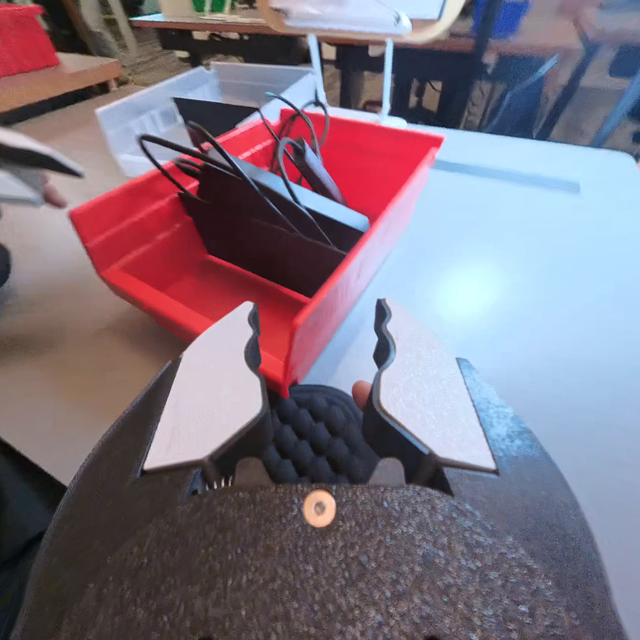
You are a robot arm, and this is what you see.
The real-world distance between point (x=547, y=53) and point (x=450, y=69) is approximately 39.7 cm.
Of the pair point (x=457, y=262) and point (x=244, y=194), the one farther out is point (x=457, y=262).
Of point (x=312, y=184) and point (x=427, y=230), the shallower in depth is point (x=312, y=184).
In this image, the depth of point (x=547, y=53) is roughly 109.5 cm.
